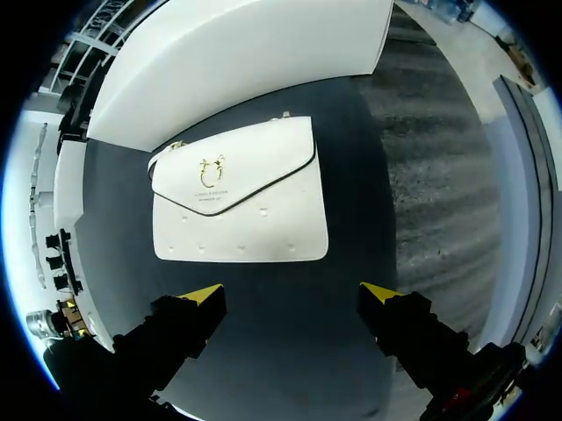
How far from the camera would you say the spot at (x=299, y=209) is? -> The depth of the spot at (x=299, y=209) is 5.8 in.
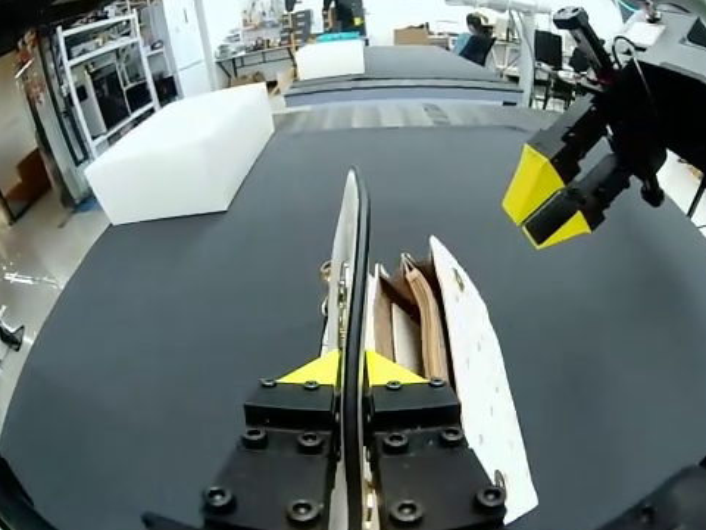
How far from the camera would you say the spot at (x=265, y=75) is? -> The depth of the spot at (x=265, y=75) is 179.8 in.
